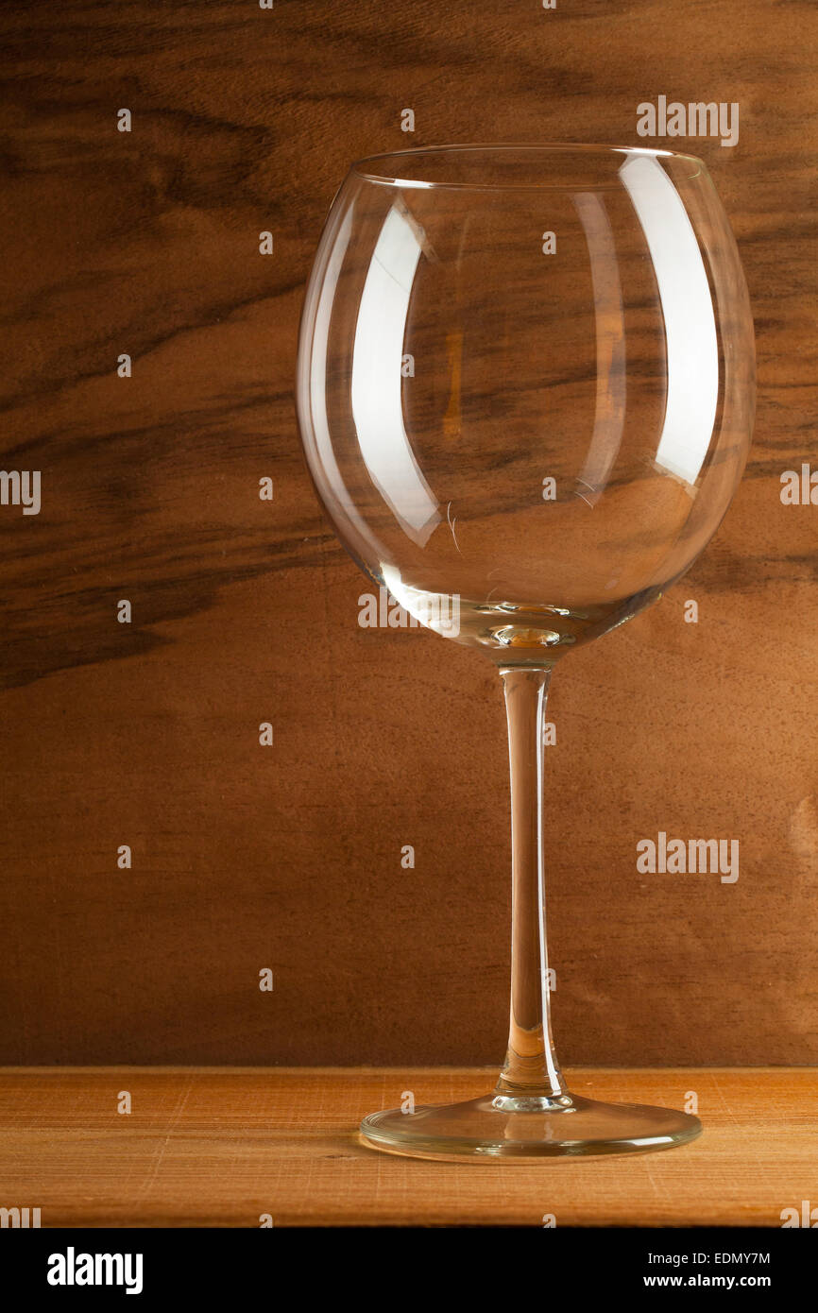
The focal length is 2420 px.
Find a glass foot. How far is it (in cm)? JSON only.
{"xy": [527, 1128], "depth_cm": 53.9}
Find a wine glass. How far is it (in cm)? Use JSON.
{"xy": [525, 475], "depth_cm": 52.1}
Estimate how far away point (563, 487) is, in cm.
52.2
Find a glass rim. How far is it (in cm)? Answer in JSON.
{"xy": [499, 150], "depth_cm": 53.7}
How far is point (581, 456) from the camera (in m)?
0.521
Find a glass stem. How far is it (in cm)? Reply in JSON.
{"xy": [528, 895], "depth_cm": 56.1}
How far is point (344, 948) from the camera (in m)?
0.649
